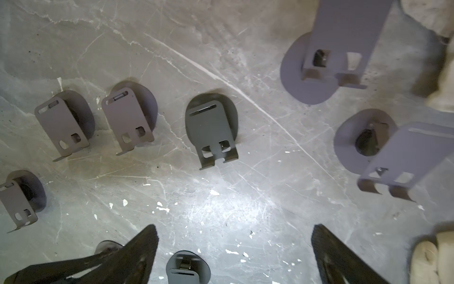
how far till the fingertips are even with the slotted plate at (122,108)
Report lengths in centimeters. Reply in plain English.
Only counting the approach direction, the slotted plate at (122,108) is forward of the fingertip plane by 16.9cm.
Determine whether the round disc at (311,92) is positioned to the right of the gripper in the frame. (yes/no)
Yes.
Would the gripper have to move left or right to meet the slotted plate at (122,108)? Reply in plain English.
To reach the slotted plate at (122,108), the hand has to go left.
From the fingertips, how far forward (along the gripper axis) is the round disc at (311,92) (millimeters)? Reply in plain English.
The gripper's remaining advance to be level with the round disc at (311,92) is 169mm.
